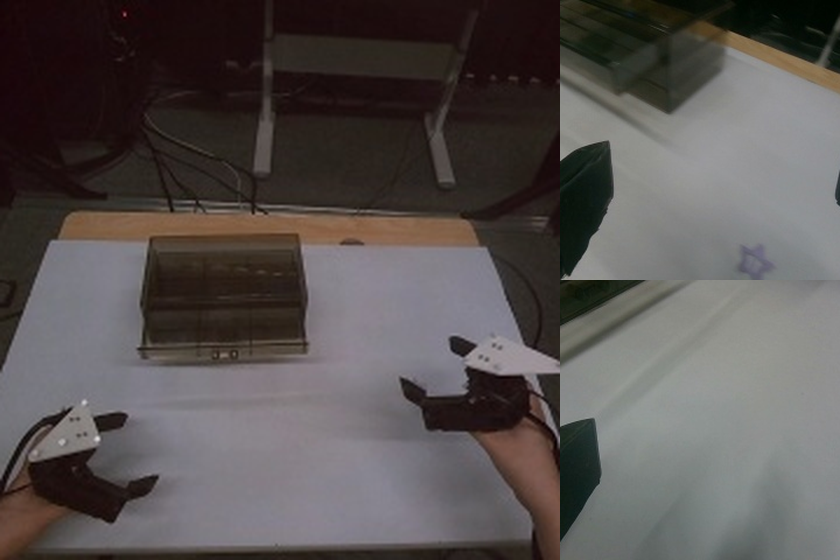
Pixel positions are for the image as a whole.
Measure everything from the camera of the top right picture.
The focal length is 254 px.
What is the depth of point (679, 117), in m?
0.313
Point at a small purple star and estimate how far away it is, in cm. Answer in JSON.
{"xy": [754, 259], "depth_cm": 20.6}
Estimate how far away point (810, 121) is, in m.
0.323
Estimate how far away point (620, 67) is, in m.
0.222
